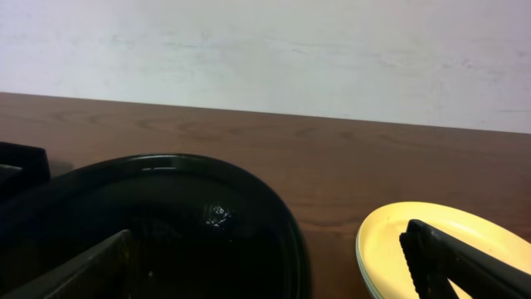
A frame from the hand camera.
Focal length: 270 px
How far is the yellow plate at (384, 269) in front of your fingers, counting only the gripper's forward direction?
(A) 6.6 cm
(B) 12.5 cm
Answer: B
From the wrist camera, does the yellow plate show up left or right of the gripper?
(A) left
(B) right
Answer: B
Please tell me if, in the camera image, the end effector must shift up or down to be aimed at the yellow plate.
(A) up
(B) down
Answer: B
